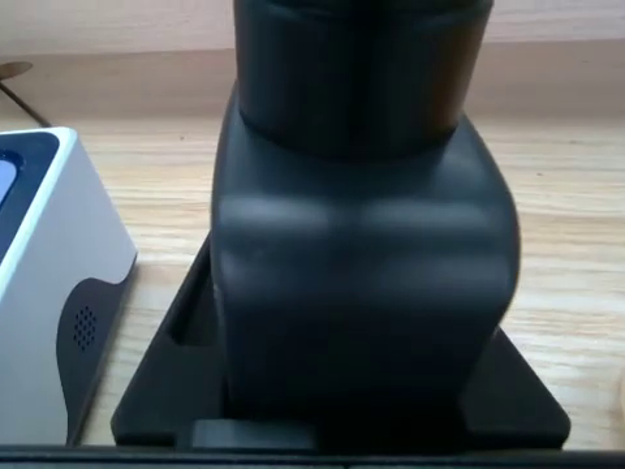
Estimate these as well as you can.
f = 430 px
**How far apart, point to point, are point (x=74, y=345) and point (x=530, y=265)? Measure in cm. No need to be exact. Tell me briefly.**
Somewhere around 18 centimeters.

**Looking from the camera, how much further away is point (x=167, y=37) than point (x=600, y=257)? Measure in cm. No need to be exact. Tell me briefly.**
Around 21 centimeters, I think.

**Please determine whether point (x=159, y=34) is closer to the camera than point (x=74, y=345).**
no

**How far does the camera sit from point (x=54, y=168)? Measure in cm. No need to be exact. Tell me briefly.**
13 centimeters, roughly.

